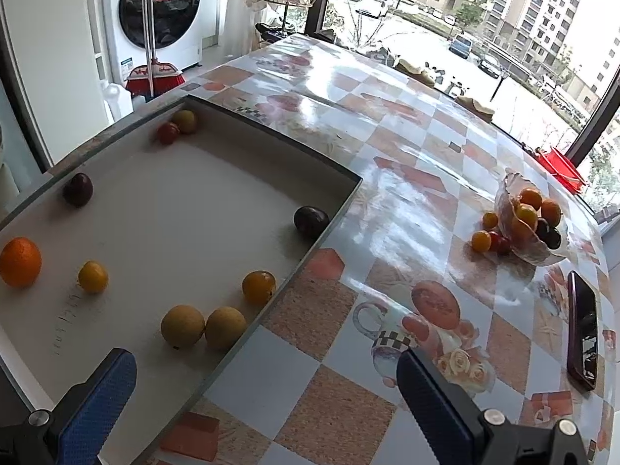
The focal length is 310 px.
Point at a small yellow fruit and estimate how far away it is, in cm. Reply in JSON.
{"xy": [181, 324], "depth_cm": 17.8}
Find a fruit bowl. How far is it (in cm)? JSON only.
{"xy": [524, 242], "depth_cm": 25.9}
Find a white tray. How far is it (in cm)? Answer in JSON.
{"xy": [181, 219], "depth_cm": 24.8}
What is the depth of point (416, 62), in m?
1.352
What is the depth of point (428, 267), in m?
0.255
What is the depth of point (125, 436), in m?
0.156
